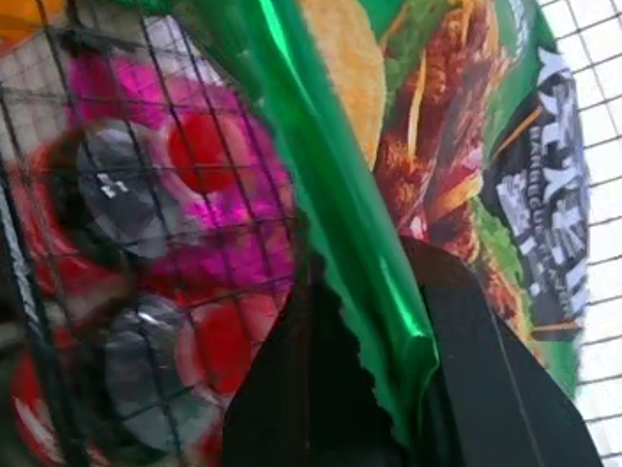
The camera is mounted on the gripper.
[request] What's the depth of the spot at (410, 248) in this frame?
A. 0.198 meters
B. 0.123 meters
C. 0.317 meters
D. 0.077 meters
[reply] D
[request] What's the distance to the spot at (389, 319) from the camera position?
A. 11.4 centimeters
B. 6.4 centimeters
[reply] B
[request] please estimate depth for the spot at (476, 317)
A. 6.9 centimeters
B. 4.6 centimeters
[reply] A
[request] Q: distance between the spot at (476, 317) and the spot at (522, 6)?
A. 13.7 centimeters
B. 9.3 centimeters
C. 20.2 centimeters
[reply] B
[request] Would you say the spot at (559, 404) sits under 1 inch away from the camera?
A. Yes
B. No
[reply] B
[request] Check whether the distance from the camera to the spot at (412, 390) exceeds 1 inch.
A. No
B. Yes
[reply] B
